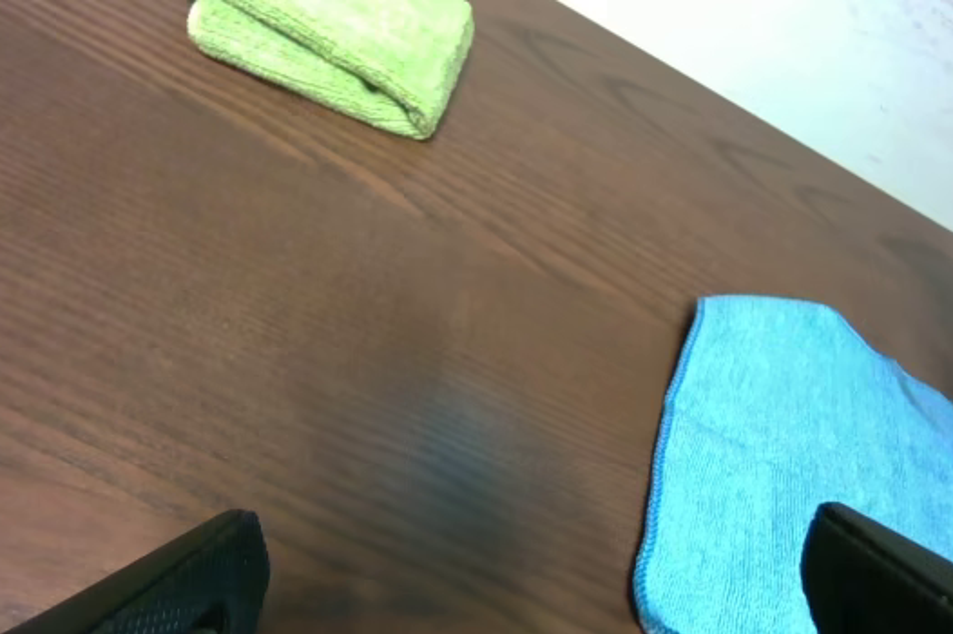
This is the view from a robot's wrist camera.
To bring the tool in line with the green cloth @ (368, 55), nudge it left.
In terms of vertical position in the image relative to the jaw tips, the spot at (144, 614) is further down.
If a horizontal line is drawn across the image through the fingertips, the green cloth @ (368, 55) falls above it.
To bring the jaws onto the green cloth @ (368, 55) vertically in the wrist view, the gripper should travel 6.5 cm up.
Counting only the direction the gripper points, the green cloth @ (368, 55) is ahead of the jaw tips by 27.4 cm.
